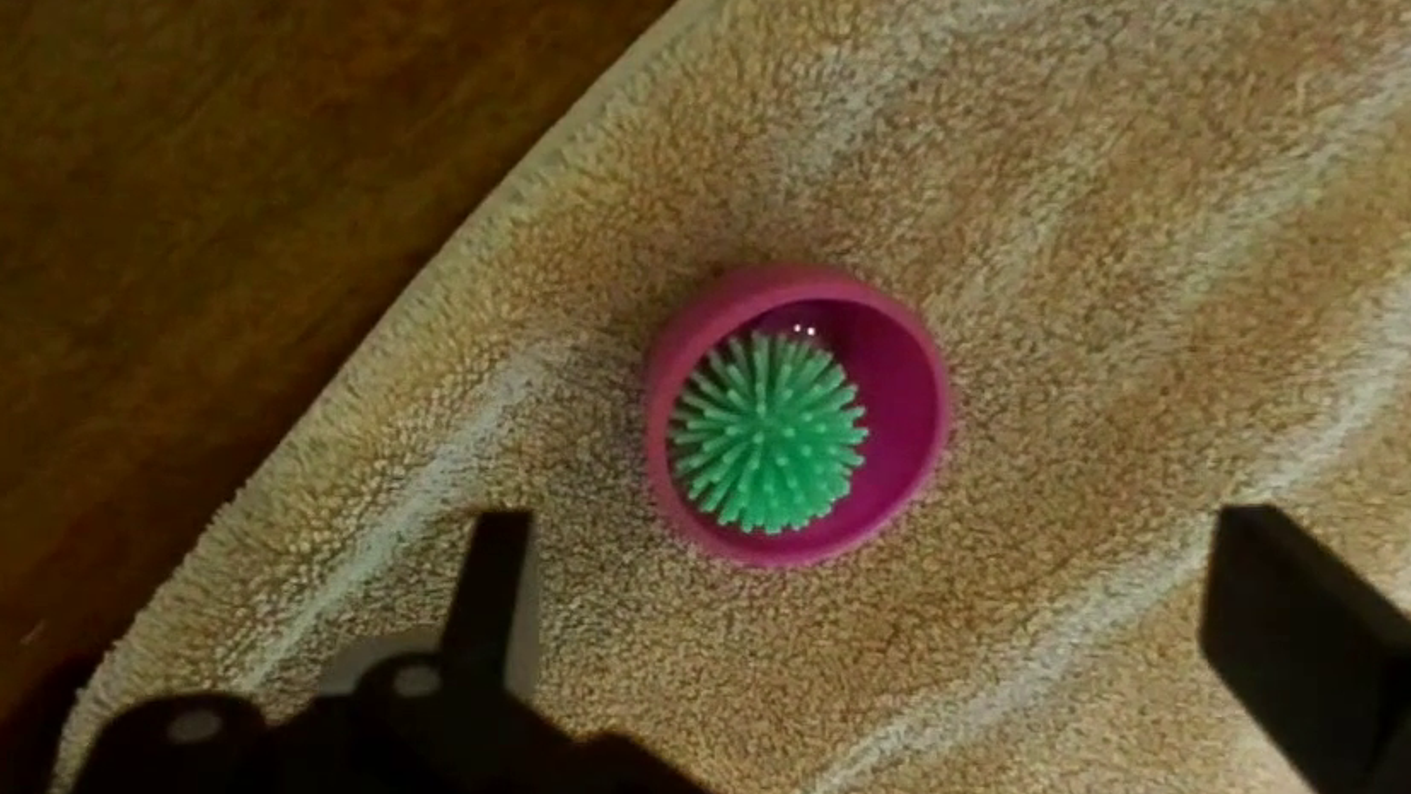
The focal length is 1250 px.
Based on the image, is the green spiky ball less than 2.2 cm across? nope
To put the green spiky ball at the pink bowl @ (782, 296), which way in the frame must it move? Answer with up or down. up
